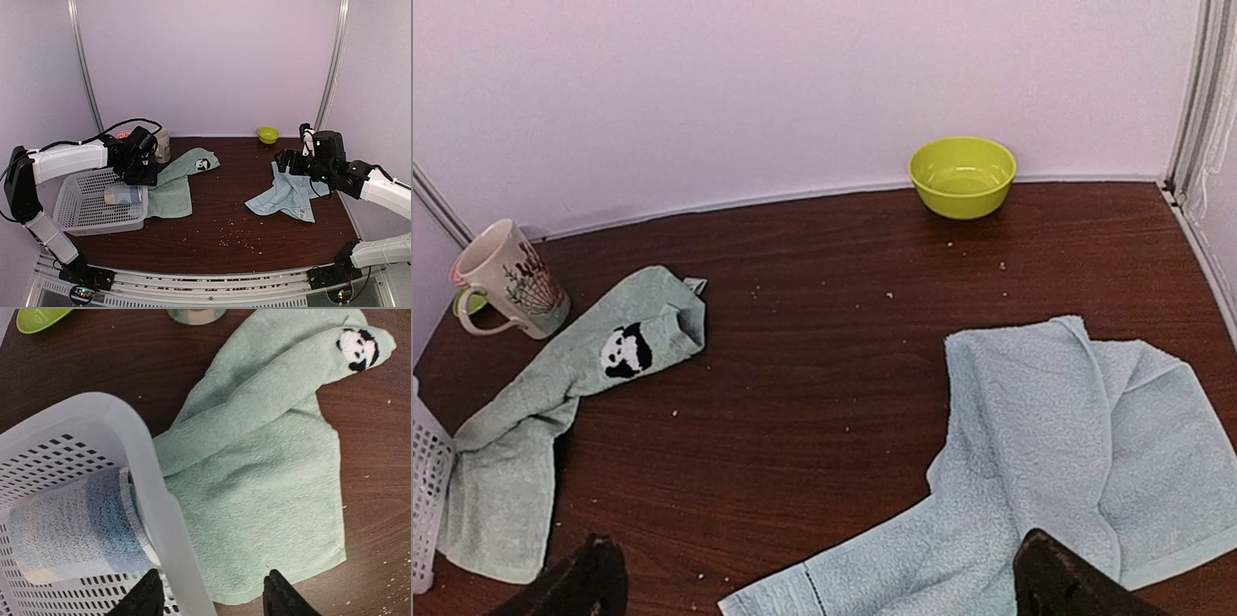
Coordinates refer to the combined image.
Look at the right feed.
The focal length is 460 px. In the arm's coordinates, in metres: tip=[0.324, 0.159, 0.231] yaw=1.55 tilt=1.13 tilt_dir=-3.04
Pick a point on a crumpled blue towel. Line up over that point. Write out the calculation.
Crumpled blue towel: pixel (1075, 447)
Spot straight below the gripper: (894, 610)
Offset right in the image: about 0.128 m
Offset up in the image: about 0.086 m
Image right, in the arm's axes = (cos(yaw), sin(yaw)) = (cos(1.55), sin(1.55)) = (0.021, 1.000)
Image up, in the arm's axes = (-sin(yaw), cos(yaw)) = (-1.000, 0.021)
Move = offset right * image right + offset up * image up = 0.128 * (0.021, 1.000) + 0.086 * (-1.000, 0.021) = (-0.083, 0.130) m
Goal = tip + move = (0.324, 0.159) + (-0.083, 0.130) = (0.241, 0.289) m
Distance to move = sqrt((-0.083)^2 + 0.130^2) = 0.154 m
Lined up before moving (within 0.02 m)? 0.154 >= 0.02, so no
